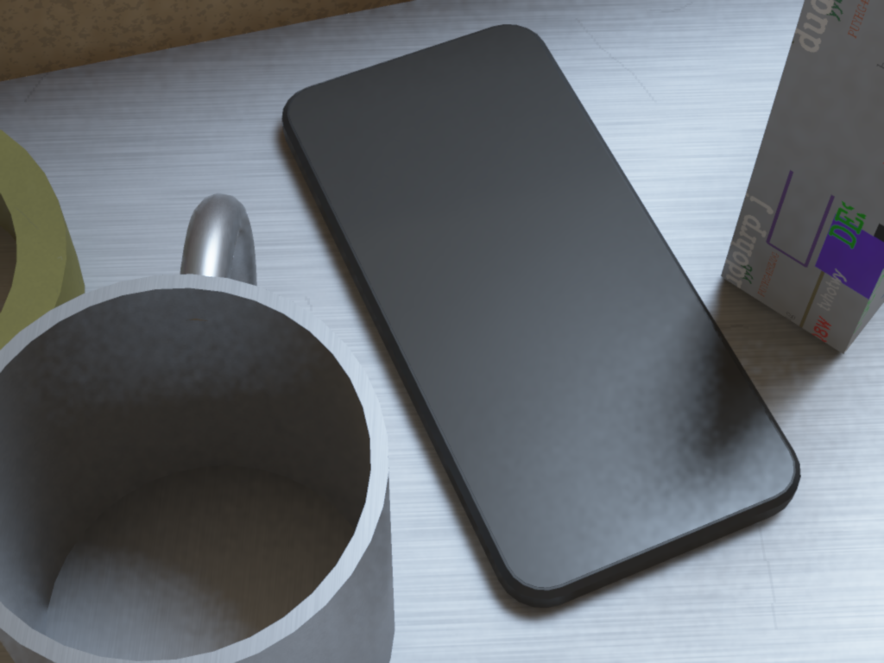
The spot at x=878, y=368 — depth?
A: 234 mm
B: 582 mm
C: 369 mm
C

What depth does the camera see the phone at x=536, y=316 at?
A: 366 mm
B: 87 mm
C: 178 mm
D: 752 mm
A

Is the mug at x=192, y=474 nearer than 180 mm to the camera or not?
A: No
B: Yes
A

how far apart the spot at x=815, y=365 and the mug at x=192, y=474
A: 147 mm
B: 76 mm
A

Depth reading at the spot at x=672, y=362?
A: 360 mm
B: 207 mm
A

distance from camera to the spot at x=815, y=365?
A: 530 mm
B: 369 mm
B

